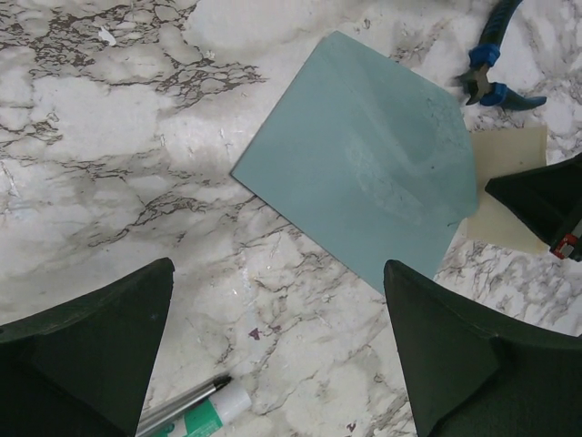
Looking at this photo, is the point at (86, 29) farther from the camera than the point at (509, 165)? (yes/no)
no
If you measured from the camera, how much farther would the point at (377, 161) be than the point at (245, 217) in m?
Around 0.056 meters, I think.
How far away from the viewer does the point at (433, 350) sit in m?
Roughly 0.096 meters.
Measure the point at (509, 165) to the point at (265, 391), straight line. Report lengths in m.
They're about 0.272 meters apart.
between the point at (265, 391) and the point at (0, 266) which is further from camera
It's the point at (265, 391).
